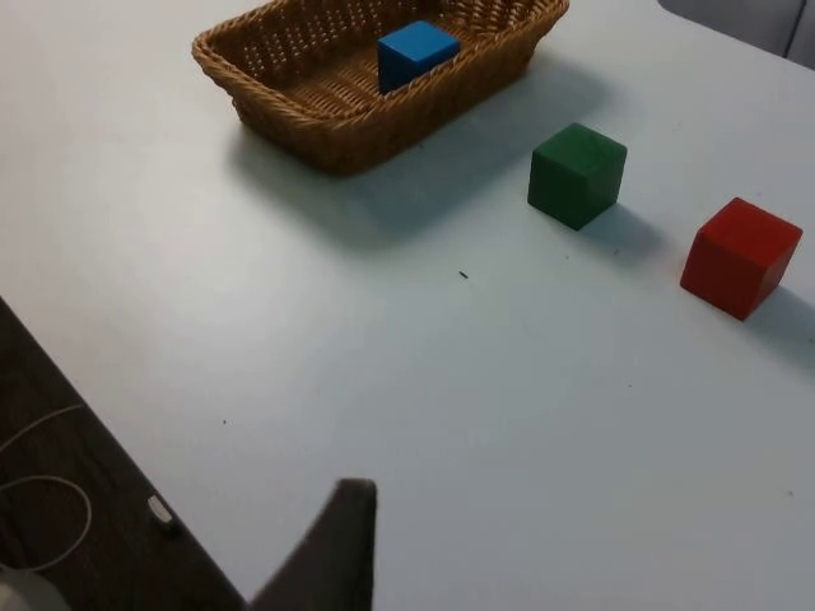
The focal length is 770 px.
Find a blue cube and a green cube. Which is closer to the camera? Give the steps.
Blue cube: pixel (417, 47), depth ≈ 63.9 cm
Green cube: pixel (576, 178), depth ≈ 55.1 cm
Compare the depths: 55.1 < 63.9
Closer to the camera: green cube
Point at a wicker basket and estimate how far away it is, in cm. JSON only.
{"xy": [293, 60], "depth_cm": 71.2}
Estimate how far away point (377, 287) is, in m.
0.549
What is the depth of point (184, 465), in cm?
45.5
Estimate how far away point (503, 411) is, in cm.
47.5
